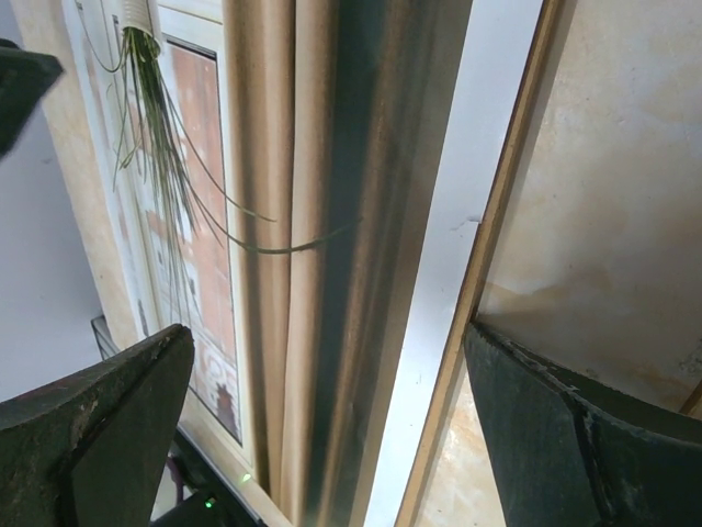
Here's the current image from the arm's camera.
Tell me which of the spot at pixel (353, 428) and the spot at pixel (448, 379) sits nearer to the lens.
=> the spot at pixel (448, 379)
How far back from the lens is the spot at pixel (125, 254)?
=> 383 millimetres
Which is closest to the camera between the spot at pixel (285, 114) and the spot at pixel (599, 277)?
=> the spot at pixel (599, 277)
Quick one: the spot at pixel (20, 112) nearer the lens than the spot at pixel (399, 457)?
=> no
dist the spot at pixel (285, 114) to the spot at pixel (399, 457)?
=> 146 millimetres
